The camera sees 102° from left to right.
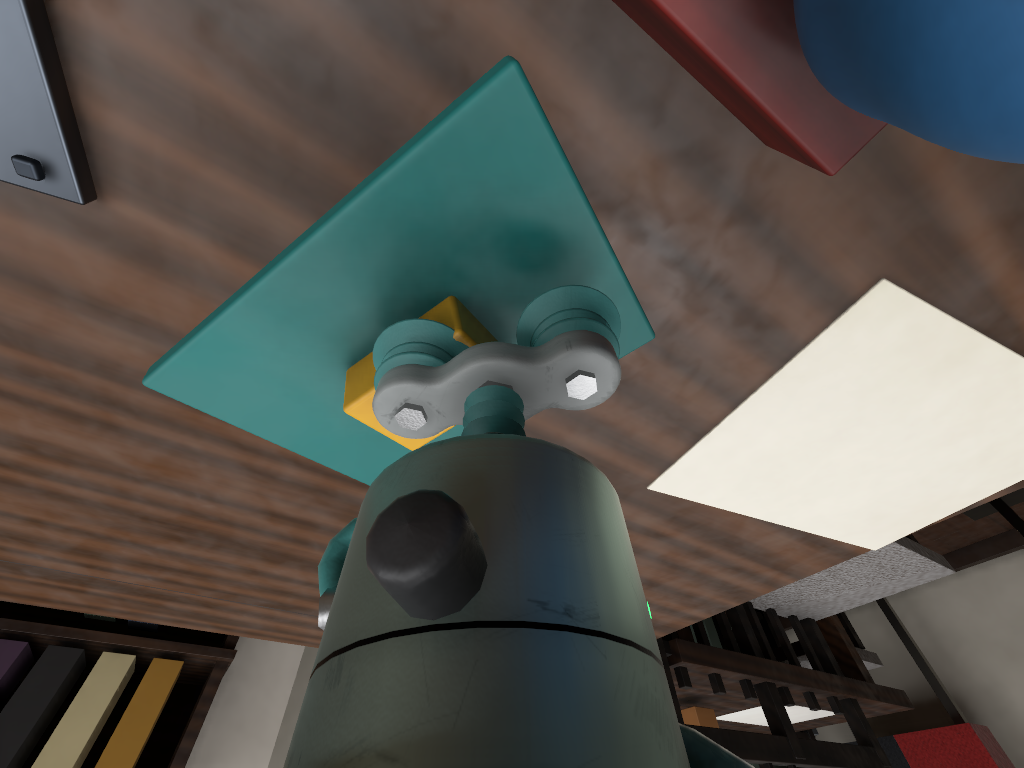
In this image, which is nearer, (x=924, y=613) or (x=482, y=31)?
(x=482, y=31)

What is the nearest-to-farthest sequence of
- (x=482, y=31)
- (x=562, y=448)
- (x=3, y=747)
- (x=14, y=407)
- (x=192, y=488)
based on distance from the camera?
(x=562, y=448) → (x=482, y=31) → (x=14, y=407) → (x=192, y=488) → (x=3, y=747)

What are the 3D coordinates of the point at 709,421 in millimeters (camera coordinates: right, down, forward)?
(175, 33, 367)

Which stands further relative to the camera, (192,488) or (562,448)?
(192,488)

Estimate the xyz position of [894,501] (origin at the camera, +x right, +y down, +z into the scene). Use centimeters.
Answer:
(42.1, 12.9, 45.6)

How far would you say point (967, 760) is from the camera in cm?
167.2

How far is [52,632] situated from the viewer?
1301 millimetres

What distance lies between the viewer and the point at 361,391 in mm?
141

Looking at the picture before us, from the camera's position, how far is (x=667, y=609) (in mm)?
657

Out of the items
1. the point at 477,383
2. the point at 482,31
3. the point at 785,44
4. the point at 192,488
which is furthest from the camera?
the point at 192,488

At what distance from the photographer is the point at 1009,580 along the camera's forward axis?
6.675 feet

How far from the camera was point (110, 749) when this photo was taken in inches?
48.13

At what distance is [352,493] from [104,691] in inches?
64.22

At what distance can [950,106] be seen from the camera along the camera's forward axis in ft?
0.24

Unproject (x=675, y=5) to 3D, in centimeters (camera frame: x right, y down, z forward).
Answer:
(5.5, -12.8, 14.0)

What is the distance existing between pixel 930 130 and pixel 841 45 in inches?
1.06

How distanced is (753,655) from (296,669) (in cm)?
184.2

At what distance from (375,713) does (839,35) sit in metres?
0.15

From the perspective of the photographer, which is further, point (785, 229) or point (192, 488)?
point (192, 488)

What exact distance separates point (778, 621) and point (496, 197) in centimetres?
165.6

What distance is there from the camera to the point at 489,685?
4.2 centimetres

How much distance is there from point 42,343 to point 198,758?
203.7 centimetres

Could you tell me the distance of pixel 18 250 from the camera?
0.825 feet
